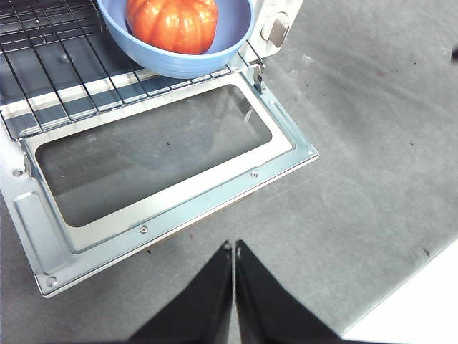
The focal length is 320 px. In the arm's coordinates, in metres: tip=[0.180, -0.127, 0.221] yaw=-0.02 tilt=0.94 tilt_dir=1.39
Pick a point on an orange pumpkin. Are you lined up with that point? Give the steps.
Orange pumpkin: at (180, 26)
Going straight down, the gripper lands at: (188, 324)
Gap right in the picture ≈ -0.035 m
Gap up in the picture ≈ 0.227 m
Picture right, in the arm's axes = (cos(yaw), sin(yaw)) = (cos(-0.02), sin(-0.02)) = (1.000, -0.020)
Picture up, in the arm's axes = (-sin(yaw), cos(yaw)) = (0.020, 1.000)
Move = gap right × picture right + gap up × picture up = -0.035 × (1.000, -0.020) + 0.227 × (0.020, 1.000) = (-0.030, 0.228) m
New position = tip + move = (0.180, -0.127) + (-0.030, 0.228) = (0.150, 0.101) m
Length of the move = √((-0.030)² + 0.228²) = 0.230 m
Lined up (within 0.02 m)? 0.230 ≥ 0.02, so no
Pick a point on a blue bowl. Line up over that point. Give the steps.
Blue bowl: at (236, 13)
Going straight down, the gripper lands at: (188, 324)
Gap right in the picture ≈ 0.019 m
Gap up in the picture ≈ 0.277 m
Picture right, in the arm's axes = (cos(yaw), sin(yaw)) = (cos(-0.02), sin(-0.02)) = (1.000, -0.020)
Picture up, in the arm's axes = (-sin(yaw), cos(yaw)) = (0.020, 1.000)
Move = gap right × picture right + gap up × picture up = 0.019 × (1.000, -0.020) + 0.277 × (0.020, 1.000) = (0.025, 0.277) m
New position = tip + move = (0.180, -0.127) + (0.025, 0.277) = (0.205, 0.150) m
Length of the move = √(0.025² + 0.277²) = 0.278 m
Already lined up (within 0.02 m)? 0.278 ≥ 0.02, so no
